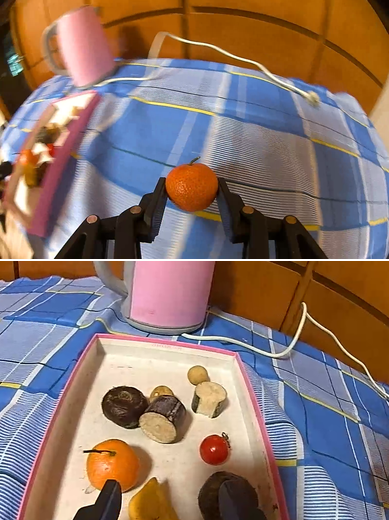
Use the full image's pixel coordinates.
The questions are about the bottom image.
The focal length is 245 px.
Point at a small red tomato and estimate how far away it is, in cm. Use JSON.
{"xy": [214, 449], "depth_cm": 20.0}
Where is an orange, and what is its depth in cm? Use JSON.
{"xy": [114, 464], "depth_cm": 16.2}
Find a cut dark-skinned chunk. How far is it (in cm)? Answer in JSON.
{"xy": [163, 418], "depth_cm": 19.8}
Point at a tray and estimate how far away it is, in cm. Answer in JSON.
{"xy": [52, 430], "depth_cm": 18.3}
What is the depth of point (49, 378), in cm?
26.2
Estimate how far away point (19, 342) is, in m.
0.305
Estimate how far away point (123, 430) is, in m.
0.223
